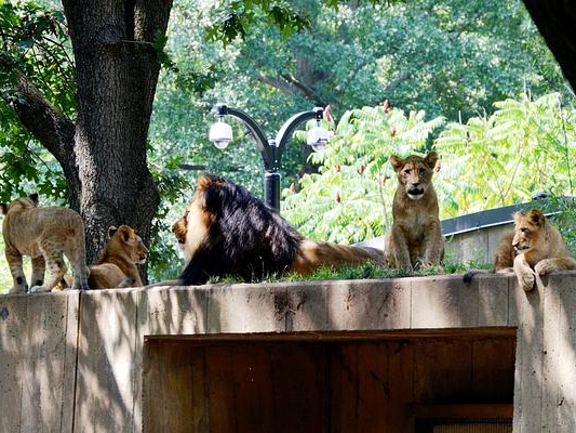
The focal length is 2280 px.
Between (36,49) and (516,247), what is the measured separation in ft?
41.5

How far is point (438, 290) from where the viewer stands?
41.6 ft

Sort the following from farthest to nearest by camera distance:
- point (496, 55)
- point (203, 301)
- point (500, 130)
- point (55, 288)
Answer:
point (496, 55) → point (500, 130) → point (55, 288) → point (203, 301)

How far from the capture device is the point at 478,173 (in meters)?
29.6

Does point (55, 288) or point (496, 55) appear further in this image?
point (496, 55)

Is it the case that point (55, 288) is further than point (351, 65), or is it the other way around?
point (351, 65)

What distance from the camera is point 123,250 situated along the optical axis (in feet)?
59.1

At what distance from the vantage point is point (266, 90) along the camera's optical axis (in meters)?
54.1

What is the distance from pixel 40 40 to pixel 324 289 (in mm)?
8327

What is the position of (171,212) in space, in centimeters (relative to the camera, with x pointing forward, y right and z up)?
(4708, -241, 8)

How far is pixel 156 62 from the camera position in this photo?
19505mm

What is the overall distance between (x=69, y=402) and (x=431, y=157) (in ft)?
10.6

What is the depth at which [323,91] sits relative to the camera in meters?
52.8

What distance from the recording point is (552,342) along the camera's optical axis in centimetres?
1164

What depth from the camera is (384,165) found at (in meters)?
34.0

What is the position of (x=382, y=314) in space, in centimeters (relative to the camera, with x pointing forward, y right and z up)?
(1323, 55, -57)

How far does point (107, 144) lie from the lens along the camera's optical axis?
748 inches

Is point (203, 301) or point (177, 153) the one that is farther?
point (177, 153)

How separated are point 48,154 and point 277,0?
29.7m

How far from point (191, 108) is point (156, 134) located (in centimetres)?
103

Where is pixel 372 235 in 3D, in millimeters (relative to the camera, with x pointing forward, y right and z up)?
(31997, 1183, -266)

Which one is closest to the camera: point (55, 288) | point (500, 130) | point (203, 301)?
point (203, 301)

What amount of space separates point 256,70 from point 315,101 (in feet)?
5.07
